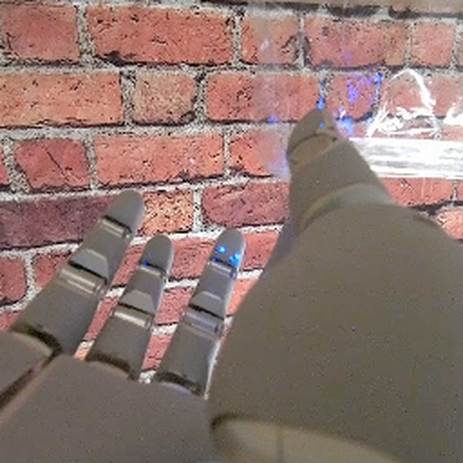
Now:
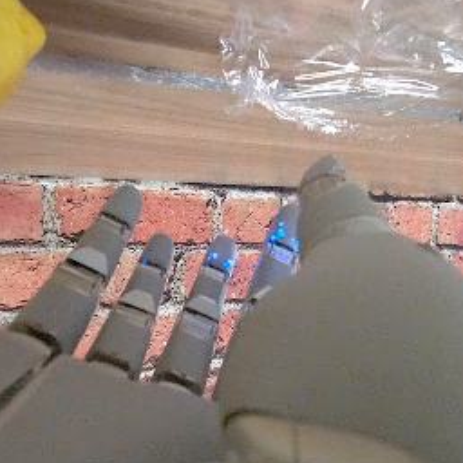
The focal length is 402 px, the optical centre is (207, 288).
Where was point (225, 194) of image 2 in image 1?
[243, 12]
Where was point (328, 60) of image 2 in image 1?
out of view
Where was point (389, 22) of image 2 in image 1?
out of view
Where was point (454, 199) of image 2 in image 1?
out of view
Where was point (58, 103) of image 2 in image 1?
out of view
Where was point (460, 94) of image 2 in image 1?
out of view
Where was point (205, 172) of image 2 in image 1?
out of view
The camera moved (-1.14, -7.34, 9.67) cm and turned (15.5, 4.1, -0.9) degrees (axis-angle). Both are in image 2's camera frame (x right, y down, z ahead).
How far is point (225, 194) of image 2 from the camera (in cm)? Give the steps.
Match in image 1: (243, 12)
Lens distortion: small, but non-square pixels can throw off triangulation
Estimated depth ~ 51.6 cm
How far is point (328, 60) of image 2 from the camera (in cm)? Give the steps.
Match in image 1: out of view, so can't triangulate
Estimated depth ~ 19.3 cm
